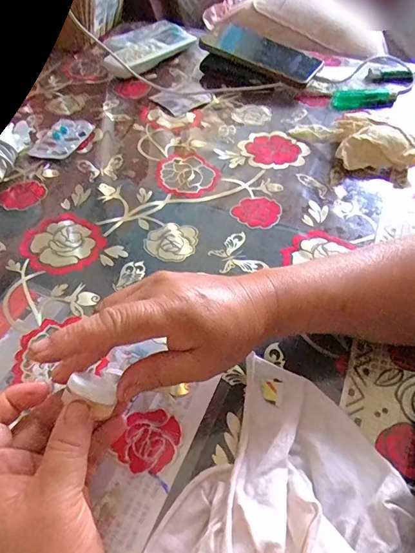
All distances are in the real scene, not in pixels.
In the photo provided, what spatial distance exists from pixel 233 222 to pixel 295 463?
0.759ft

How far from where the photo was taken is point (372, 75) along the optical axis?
1.897 feet

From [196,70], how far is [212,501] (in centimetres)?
55.5

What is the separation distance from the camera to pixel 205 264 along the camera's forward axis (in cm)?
37.3

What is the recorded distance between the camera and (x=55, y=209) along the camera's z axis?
16.38 inches

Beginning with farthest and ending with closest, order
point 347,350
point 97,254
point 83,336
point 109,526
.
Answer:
1. point 97,254
2. point 347,350
3. point 109,526
4. point 83,336

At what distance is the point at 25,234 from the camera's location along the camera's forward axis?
0.396 metres

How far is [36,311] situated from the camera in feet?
1.125

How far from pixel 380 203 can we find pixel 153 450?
1.080ft

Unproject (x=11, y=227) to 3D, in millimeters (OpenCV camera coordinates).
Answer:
(-198, -50, 401)

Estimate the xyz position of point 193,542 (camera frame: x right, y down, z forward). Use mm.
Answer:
(-9, 161, 240)

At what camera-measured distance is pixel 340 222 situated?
1.337 feet

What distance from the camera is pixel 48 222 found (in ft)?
1.329

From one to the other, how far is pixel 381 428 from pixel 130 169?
357 millimetres

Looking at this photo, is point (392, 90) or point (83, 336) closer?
point (83, 336)

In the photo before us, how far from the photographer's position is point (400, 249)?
28.7 cm

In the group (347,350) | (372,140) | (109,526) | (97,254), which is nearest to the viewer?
(109,526)

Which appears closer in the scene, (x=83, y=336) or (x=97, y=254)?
(x=83, y=336)

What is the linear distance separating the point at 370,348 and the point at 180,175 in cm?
26.9

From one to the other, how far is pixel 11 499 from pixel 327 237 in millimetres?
326

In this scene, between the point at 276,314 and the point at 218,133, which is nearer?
the point at 276,314

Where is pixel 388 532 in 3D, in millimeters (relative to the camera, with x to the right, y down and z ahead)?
(105, 148, 229)

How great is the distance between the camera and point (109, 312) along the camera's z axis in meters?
0.206
